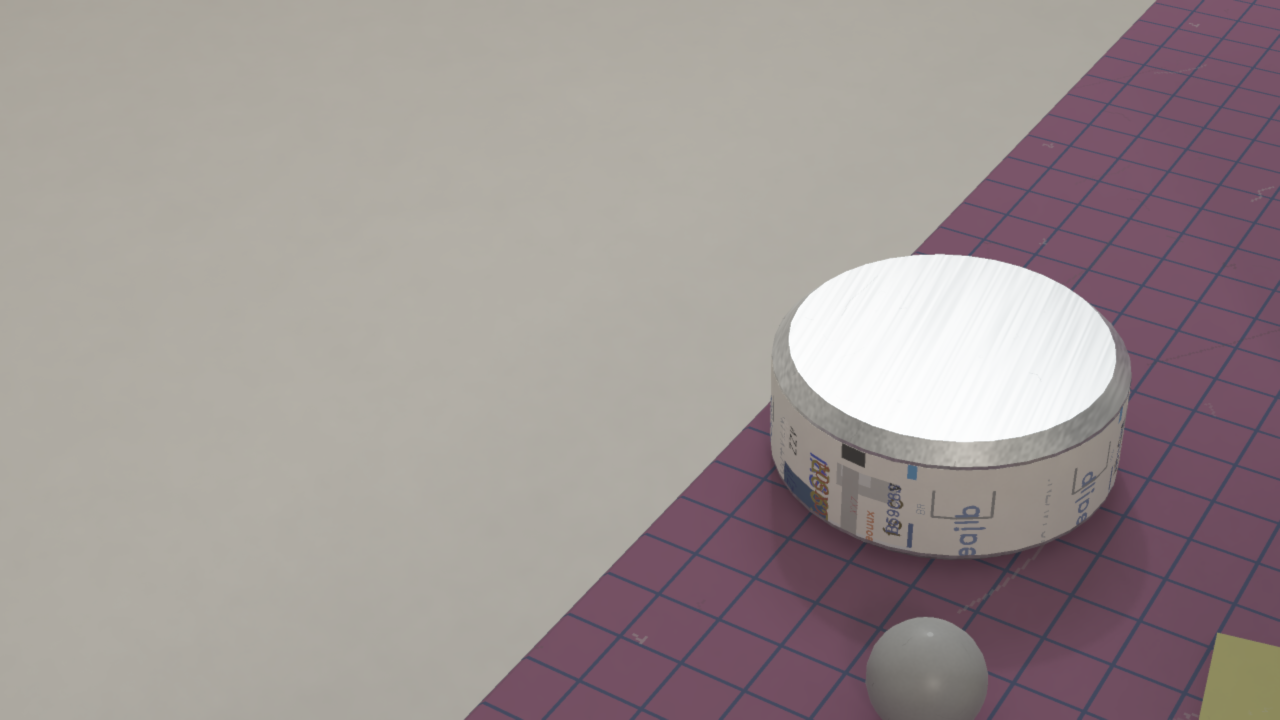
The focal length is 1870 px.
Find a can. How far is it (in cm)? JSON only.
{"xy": [948, 406], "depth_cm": 42.5}
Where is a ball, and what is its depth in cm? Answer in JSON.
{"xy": [926, 672], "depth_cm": 37.5}
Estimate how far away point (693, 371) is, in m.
1.605
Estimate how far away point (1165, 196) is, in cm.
56.4
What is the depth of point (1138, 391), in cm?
48.5
